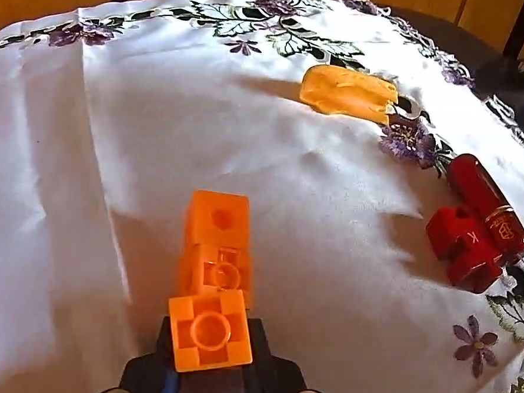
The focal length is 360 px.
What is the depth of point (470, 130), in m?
0.234
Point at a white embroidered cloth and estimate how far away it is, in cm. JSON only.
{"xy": [34, 165], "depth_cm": 17.0}
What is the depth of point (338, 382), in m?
0.117
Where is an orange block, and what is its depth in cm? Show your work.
Position in the image: (207, 324)
Edges: (172, 335), (248, 326)
Size in pixels = √((248 − 172)² + (335 − 326)²) = 77 px
Physical size ≈ 2.0 cm
Distance from the camera = focal length × physical size / size in pixels = 360 × 2.0 / 77 = 9.4 cm
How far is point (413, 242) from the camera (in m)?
0.160
